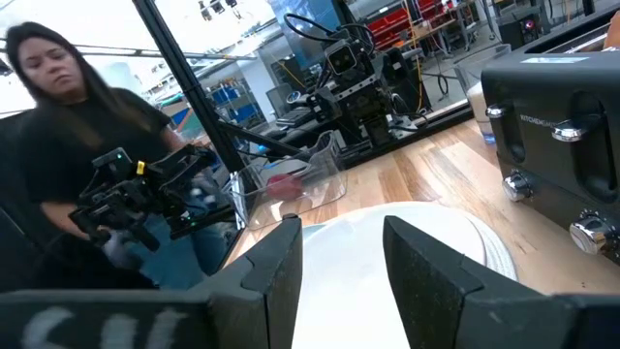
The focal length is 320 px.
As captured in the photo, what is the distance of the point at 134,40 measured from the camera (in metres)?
3.998

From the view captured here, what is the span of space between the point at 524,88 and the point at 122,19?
4.861 m

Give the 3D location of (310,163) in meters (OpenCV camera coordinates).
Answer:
(-0.007, -0.028, 0.667)

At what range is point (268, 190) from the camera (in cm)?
72.3

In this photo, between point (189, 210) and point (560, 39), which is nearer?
point (560, 39)

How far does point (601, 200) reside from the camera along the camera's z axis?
23.1 centimetres

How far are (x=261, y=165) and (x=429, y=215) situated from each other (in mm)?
551

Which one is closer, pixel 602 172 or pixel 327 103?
pixel 602 172

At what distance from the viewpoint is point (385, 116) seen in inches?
28.56

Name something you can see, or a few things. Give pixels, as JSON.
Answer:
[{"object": "person", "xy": [87, 165]}]

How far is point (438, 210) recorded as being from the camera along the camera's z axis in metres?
0.428

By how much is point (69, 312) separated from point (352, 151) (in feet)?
2.648

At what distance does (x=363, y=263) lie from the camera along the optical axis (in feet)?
1.097

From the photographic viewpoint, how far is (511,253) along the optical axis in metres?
0.321

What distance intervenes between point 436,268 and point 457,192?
44.7 cm

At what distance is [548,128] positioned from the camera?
0.260 m

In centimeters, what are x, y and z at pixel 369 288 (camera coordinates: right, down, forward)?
(5.8, 11.7, 32.8)

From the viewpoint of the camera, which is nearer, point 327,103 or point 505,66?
point 505,66
